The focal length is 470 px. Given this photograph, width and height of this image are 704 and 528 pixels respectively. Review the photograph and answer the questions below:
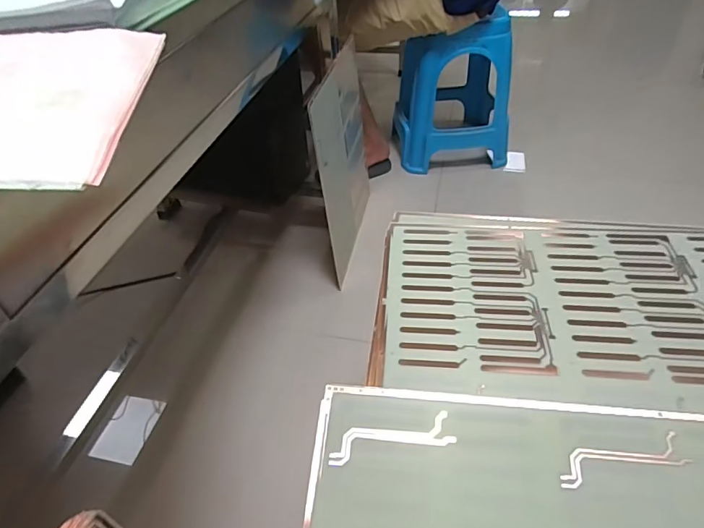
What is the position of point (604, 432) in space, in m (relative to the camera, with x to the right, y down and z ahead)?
(0.178, 0.119, 0.333)

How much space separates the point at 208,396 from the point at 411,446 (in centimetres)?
78.0

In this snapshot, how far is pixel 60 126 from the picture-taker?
27.2cm

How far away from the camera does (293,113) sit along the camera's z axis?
1.194 metres

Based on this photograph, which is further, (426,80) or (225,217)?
(426,80)

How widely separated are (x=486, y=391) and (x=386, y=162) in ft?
4.063

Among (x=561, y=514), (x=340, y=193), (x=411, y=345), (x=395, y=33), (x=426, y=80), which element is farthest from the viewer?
(x=426, y=80)

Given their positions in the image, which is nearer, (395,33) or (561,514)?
(561,514)

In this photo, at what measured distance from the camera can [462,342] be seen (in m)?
0.437

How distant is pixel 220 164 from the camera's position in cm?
117.7

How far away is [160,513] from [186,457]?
104mm

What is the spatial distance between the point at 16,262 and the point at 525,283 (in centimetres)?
44.5

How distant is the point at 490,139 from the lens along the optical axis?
4.934ft

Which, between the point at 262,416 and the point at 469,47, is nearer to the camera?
the point at 262,416

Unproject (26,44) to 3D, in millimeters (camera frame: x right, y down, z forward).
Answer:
(-247, -167, 358)

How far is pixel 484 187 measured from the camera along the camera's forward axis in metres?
1.587

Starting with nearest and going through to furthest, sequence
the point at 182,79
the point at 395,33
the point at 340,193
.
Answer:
the point at 182,79 < the point at 340,193 < the point at 395,33

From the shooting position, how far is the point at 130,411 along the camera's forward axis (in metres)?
0.886

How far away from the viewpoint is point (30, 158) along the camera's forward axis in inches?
9.82

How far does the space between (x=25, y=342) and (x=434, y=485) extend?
0.312 metres

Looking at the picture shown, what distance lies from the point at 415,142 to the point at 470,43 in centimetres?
32.8

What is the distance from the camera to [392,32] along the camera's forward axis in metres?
1.235

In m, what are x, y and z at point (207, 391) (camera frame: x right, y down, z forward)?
(-0.313, 0.277, 1.022)
